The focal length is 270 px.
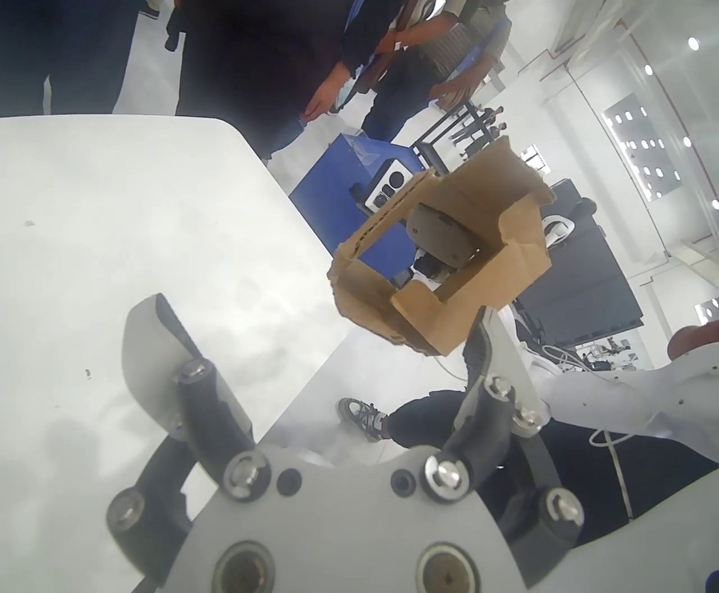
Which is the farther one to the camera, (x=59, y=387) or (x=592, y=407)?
(x=592, y=407)

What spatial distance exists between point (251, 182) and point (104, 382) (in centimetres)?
48.8

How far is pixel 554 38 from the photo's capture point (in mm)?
4462

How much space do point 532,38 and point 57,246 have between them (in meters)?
7.37

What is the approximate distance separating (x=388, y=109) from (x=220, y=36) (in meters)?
1.53

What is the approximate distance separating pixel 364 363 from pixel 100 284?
1.38 metres

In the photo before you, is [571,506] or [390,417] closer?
[571,506]

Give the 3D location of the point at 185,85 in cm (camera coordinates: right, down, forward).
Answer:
(-53.7, -69.0, 83.1)

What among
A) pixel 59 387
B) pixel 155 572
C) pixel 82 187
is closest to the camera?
pixel 155 572

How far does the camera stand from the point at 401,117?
76.64 inches

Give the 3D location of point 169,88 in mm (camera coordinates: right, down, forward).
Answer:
(-1028, -1182, 1439)

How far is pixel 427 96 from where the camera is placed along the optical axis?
1789 millimetres

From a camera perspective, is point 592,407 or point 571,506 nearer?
point 571,506

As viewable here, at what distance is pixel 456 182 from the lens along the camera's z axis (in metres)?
0.13

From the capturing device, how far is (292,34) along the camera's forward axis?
2.064ft

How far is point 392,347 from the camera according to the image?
1828 millimetres

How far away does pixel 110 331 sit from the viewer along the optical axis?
32.7cm

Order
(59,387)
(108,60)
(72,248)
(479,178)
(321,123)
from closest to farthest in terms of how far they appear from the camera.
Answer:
(479,178)
(59,387)
(72,248)
(108,60)
(321,123)

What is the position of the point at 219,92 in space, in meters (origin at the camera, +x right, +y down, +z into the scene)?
(-0.394, -0.616, 0.782)

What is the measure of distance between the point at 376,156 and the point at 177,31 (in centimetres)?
74.1

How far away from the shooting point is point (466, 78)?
1.58 m

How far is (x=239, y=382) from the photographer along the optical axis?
1.341 ft

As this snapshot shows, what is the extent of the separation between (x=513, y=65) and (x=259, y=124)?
673.1 centimetres
